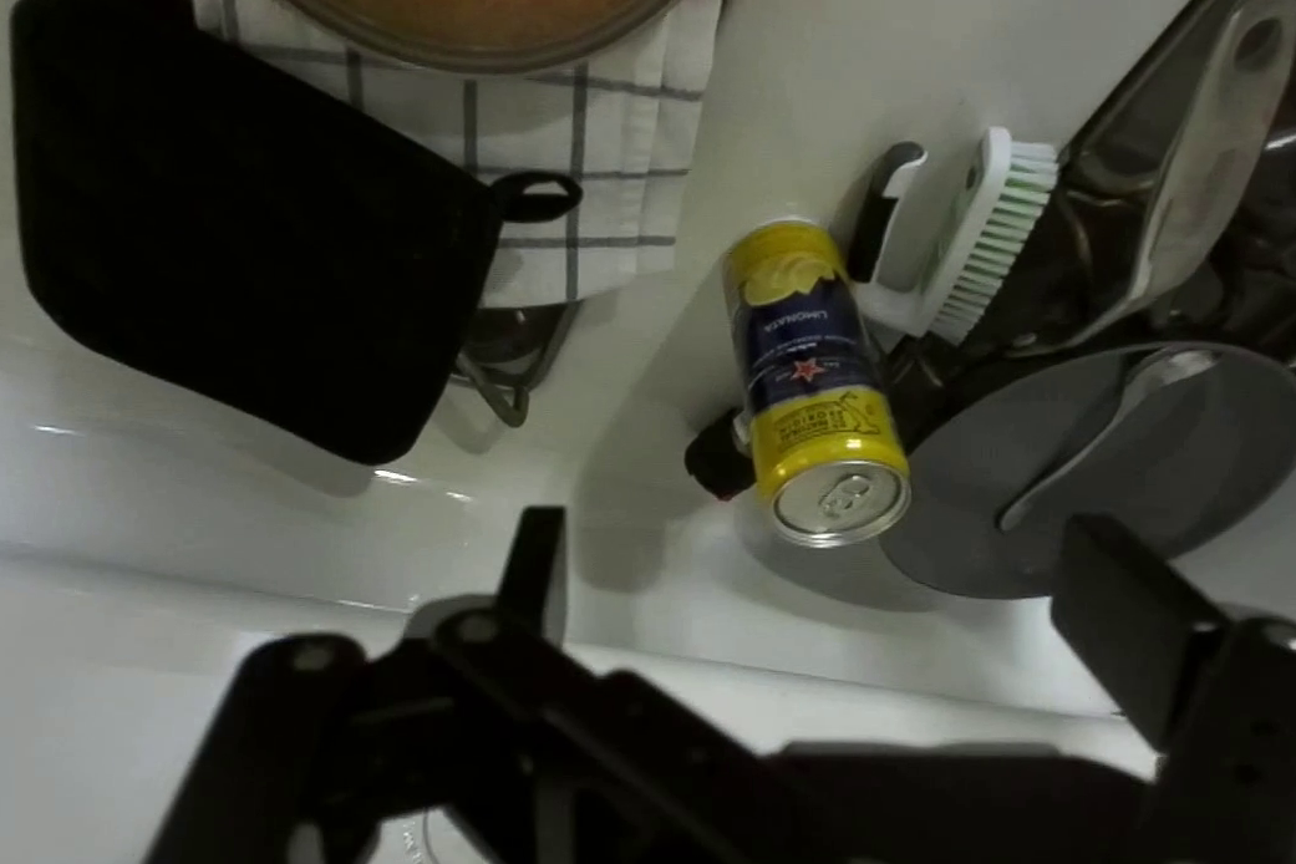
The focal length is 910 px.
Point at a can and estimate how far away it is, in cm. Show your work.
Pixel: (823, 431)
Edges: (746, 403), (876, 363)
Size in pixels = sqrt((876 - 746)**2 + (403 - 363)**2) = 136 px
True size ~ 5.3 cm
Depth = focal length * true size / size in pixels = 910 * 5.3 / 136 = 35.5 cm
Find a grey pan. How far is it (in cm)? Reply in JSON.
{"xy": [1199, 456], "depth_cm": 48.4}
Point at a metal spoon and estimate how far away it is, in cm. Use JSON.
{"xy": [1155, 369], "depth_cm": 44.1}
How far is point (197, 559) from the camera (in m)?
0.467
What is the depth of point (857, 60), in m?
0.361
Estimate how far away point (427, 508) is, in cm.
55.3
